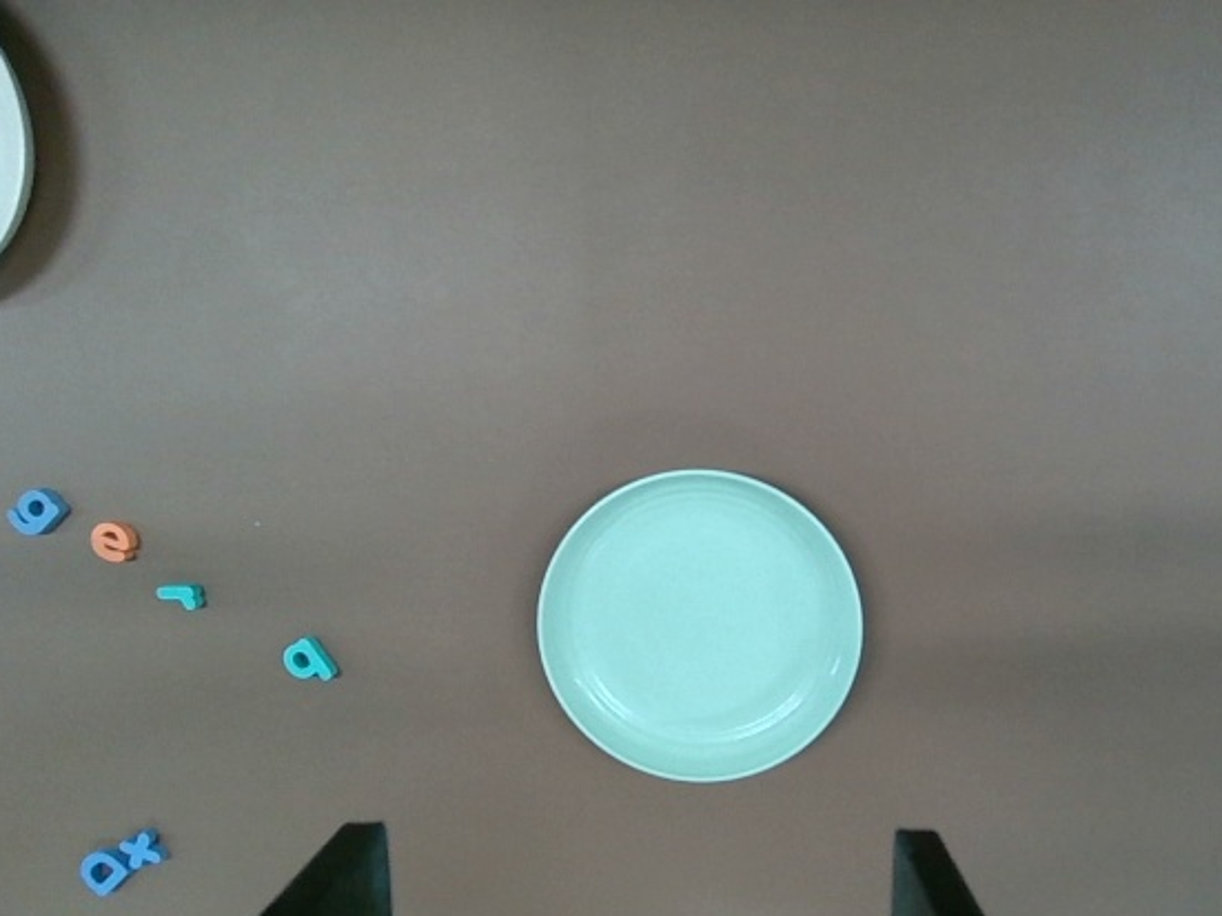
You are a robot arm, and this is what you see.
- The green plate width?
A) 352 mm
B) 199 mm
C) 63 mm
D) 112 mm
- B) 199 mm
- Camera-to-green plate range?
A) 385 mm
B) 1079 mm
C) 543 mm
D) 765 mm
- C) 543 mm
